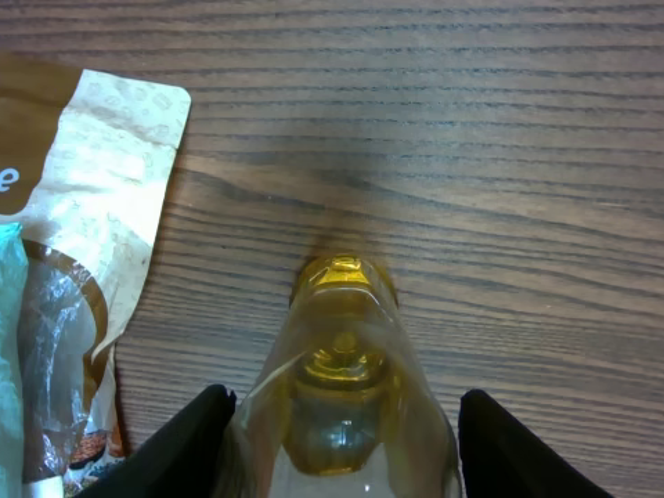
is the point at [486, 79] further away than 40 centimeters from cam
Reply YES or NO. NO
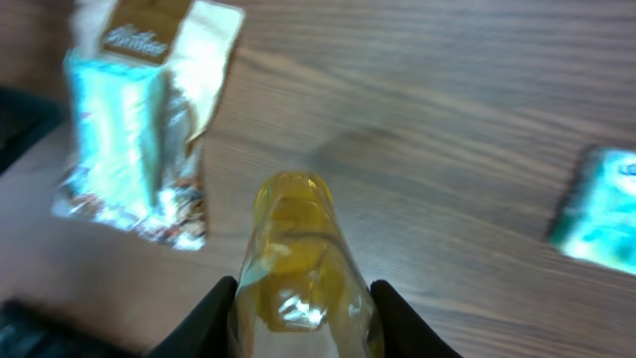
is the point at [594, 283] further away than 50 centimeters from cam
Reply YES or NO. NO
